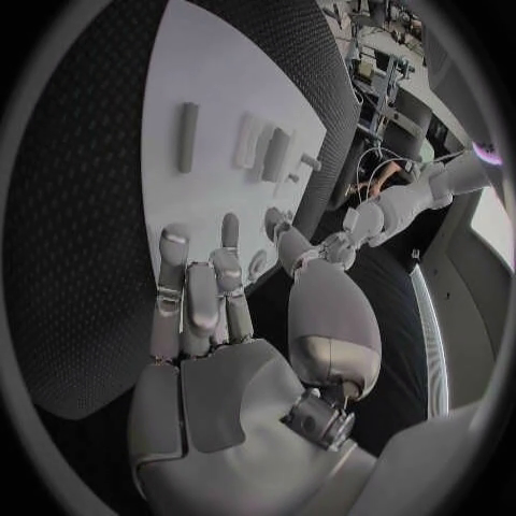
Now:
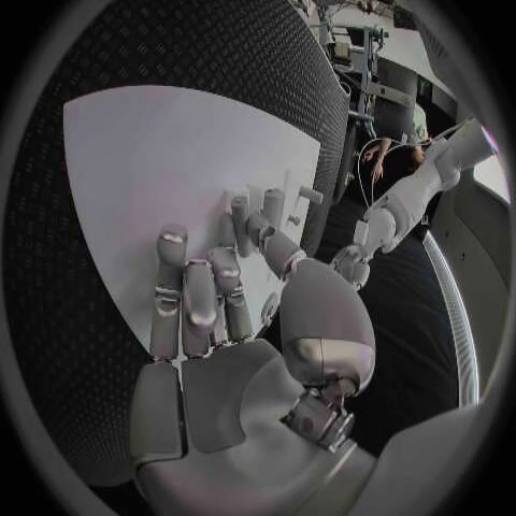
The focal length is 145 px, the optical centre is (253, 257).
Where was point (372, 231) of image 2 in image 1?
[361, 221]
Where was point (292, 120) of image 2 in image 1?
[305, 95]
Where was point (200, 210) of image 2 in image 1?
[226, 114]
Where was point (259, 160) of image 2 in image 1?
[274, 107]
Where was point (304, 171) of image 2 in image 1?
[308, 144]
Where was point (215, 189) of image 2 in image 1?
[239, 107]
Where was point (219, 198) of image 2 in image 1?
[241, 115]
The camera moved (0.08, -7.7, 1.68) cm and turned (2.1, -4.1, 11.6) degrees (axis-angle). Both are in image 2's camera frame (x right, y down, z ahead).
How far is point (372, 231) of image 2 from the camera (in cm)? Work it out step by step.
In image 1: (361, 221)
Lens distortion: too large to triangulate
Depth by eye ≈ 29.9 cm
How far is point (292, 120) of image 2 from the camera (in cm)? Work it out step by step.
In image 1: (305, 95)
Lens distortion: too large to triangulate
Depth by eye ≈ 16.5 cm
